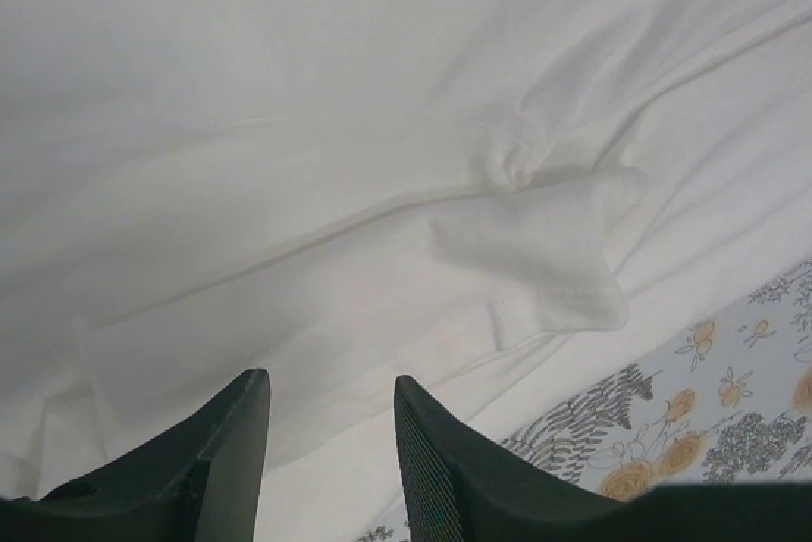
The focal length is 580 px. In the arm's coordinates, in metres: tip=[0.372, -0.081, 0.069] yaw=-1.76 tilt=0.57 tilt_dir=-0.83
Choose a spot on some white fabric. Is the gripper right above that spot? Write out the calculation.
White fabric: at (156, 163)
Going straight down, the gripper lands at: (272, 307)
Gap right in the image ≈ -0.033 m
Gap up in the image ≈ 0.050 m
Image right, in the arm's axes = (cos(yaw), sin(yaw)) = (cos(-1.76), sin(-1.76)) = (-0.188, -0.982)
Image up, in the arm's axes = (-sin(yaw), cos(yaw)) = (0.982, -0.188)
Move = gap right × image right + gap up × image up = -0.033 × (-0.188, -0.982) + 0.050 × (0.982, -0.188) = (0.055, 0.023) m
New position = tip + move = (0.372, -0.081) + (0.055, 0.023) = (0.427, -0.058) m
Distance to move = √(0.055² + 0.023²) = 0.060 m
Lined up (within 0.02 m)? 0.060 ≥ 0.02, so no
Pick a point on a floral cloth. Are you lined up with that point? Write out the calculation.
Floral cloth: at (714, 409)
Going straight down, the gripper lands at: (272, 307)
Gap right in the image ≈ 0.248 m
Gap up in the image ≈ -0.100 m
Image right, in the arm's axes = (cos(yaw), sin(yaw)) = (cos(-1.76), sin(-1.76)) = (-0.188, -0.982)
Image up, in the arm's axes = (-sin(yaw), cos(yaw)) = (0.982, -0.188)
Move = gap right × image right + gap up × image up = 0.248 × (-0.188, -0.982) + (-0.100) × (0.982, -0.188) = (-0.145, -0.225) m
New position = tip + move = (0.372, -0.081) + (-0.145, -0.225) = (0.227, -0.306) m
Distance to move = √((-0.145)² + (-0.225)²) = 0.268 m
Lined up (within 0.02 m)? 0.268 ≥ 0.02, so no
